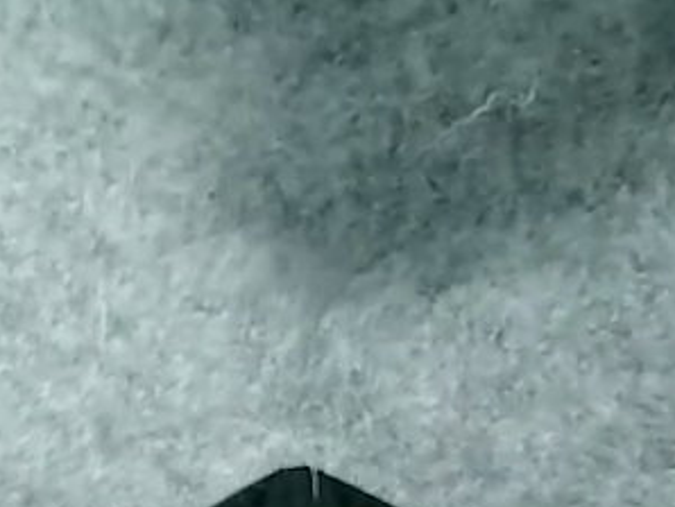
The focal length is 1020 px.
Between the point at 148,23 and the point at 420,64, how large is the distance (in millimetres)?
34

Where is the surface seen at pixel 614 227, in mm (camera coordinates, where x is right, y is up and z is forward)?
(39, 4, 144)

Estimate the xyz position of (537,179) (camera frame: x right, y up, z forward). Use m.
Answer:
(0.028, 0.010, 0.141)

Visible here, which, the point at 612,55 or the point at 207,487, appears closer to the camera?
the point at 612,55

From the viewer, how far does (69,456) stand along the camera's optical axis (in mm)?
154

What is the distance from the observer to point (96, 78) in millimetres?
131

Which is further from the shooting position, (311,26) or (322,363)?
(322,363)

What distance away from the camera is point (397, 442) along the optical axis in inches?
6.19

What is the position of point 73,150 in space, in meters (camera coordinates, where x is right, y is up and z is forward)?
(-0.034, 0.013, 0.135)

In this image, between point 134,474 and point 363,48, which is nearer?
point 363,48

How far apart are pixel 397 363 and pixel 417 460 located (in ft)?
0.060

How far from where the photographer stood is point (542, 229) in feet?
0.472

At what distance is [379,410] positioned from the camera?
6.09 inches

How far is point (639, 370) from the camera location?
0.154 meters

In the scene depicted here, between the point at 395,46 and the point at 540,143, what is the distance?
0.024 m

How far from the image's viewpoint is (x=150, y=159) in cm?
13.6

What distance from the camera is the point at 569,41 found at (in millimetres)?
134

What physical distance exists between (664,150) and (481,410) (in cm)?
4.7

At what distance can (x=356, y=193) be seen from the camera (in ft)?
0.459
